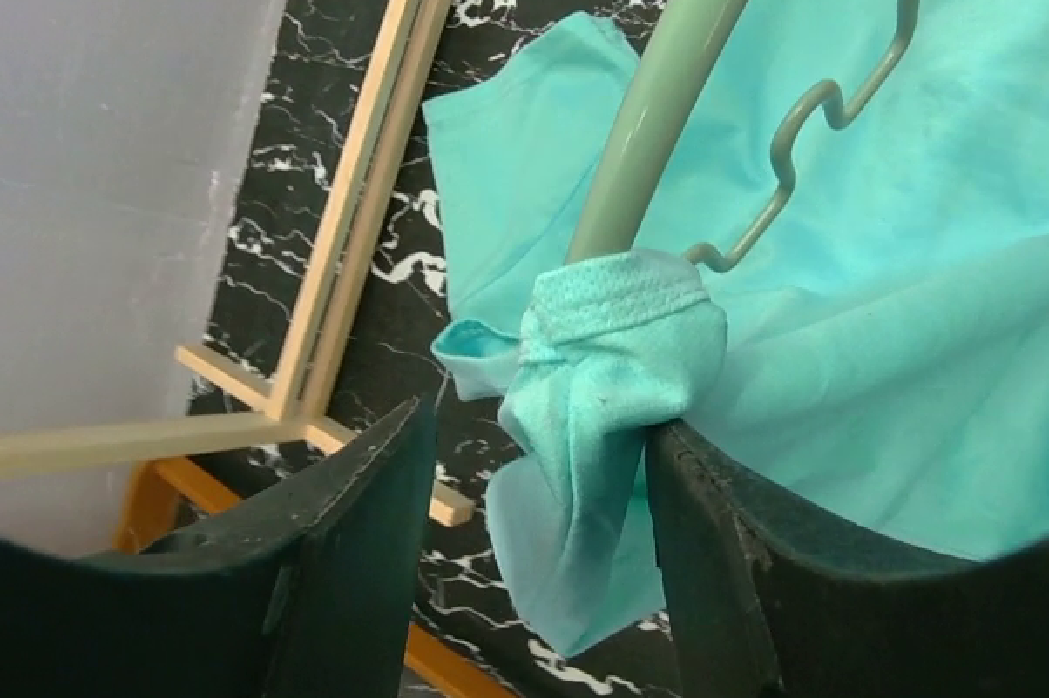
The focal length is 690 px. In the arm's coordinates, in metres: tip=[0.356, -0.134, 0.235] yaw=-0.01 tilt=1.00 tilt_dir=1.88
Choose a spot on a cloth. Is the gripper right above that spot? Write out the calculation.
Cloth: pixel (988, 235)
Going straight down, the gripper lands at: (536, 423)
Offset right in the picture ≈ 0.109 m
Offset up in the picture ≈ 0.068 m
Picture right, in the arm's axes = (cos(yaw), sin(yaw)) = (cos(-0.01), sin(-0.01)) = (1.000, -0.010)
Picture up, in the arm's axes = (-sin(yaw), cos(yaw)) = (0.010, 1.000)
Move = offset right × picture right + offset up × picture up = 0.109 × (1.000, -0.010) + 0.068 × (0.010, 1.000) = (0.110, 0.067) m
Target = tip + move = (0.356, -0.134) + (0.110, 0.067) = (0.466, -0.067) m
Length of the move = √(0.110² + 0.067²) = 0.129 m
Lined up (within 0.02 m)? 0.129 ≥ 0.02, so no
